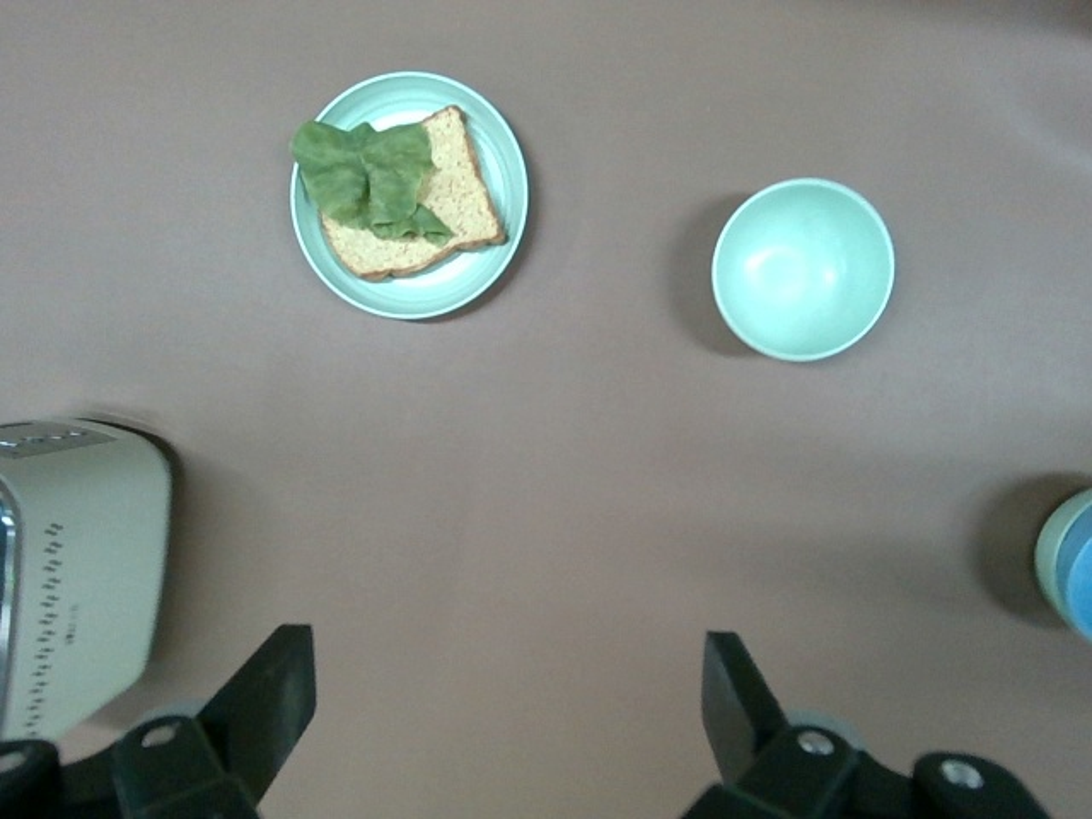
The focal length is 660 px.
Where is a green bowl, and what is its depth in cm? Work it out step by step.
Pixel: (806, 255)
Edge pixels: (712, 270), (893, 270)
Apparent size = 893 − 712 = 181 px
True size ≈ 13.4 cm
Depth = focal length × true size / apparent size = 660 × 13.4 / 181 = 48.9 cm
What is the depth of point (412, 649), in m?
0.60
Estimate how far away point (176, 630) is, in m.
0.62
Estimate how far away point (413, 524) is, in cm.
59.2
